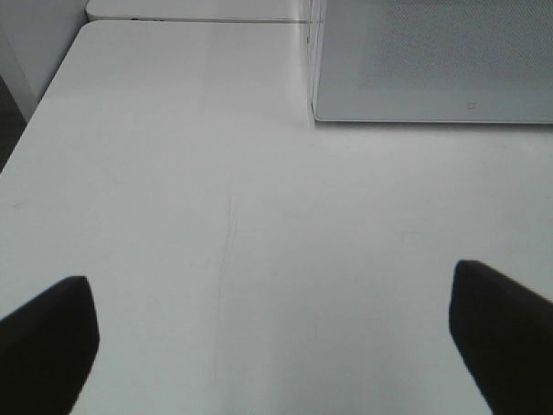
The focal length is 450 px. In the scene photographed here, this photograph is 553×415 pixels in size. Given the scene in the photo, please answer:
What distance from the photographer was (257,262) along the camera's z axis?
0.420m

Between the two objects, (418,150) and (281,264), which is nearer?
(281,264)

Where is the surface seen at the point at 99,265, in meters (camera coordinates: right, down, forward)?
(-0.163, 0.053, 0.418)

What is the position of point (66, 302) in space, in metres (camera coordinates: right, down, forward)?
(-0.048, 0.022, 0.105)

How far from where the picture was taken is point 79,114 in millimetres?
551

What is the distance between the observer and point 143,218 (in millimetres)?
452

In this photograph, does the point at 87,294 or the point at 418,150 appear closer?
the point at 87,294

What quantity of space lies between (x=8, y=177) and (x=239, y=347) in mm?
317

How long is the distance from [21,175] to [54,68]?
0.634 ft

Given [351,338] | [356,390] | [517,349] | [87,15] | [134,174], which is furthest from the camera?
[87,15]

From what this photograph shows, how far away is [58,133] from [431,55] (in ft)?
1.393

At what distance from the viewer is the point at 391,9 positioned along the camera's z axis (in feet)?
1.366

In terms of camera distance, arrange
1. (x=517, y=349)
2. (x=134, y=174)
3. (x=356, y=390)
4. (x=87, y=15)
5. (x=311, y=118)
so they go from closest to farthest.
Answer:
(x=517, y=349), (x=356, y=390), (x=134, y=174), (x=311, y=118), (x=87, y=15)

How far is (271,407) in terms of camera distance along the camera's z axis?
343mm

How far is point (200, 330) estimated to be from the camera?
14.95 inches

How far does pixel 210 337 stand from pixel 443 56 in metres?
0.351

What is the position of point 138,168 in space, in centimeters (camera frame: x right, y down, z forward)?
(-15.1, -4.3, 49.4)

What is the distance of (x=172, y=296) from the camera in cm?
39.9

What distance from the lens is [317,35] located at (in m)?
0.459

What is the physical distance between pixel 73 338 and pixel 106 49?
2.029 ft

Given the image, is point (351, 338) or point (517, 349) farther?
point (351, 338)

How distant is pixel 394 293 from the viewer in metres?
0.400

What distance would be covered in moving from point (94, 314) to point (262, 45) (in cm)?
58.5
